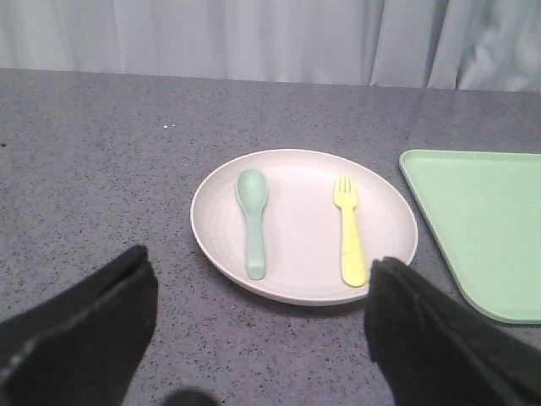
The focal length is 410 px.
Operator: the spot at pixel (x=207, y=252) further than 200 mm from cam
(Y/N)
Robot: Y
Operator: the spot at pixel (x=213, y=85) further than 1000 mm from cam
(Y/N)
Robot: N
Operator: the spot at pixel (x=461, y=282) further than 200 mm from cam
(Y/N)
Robot: Y
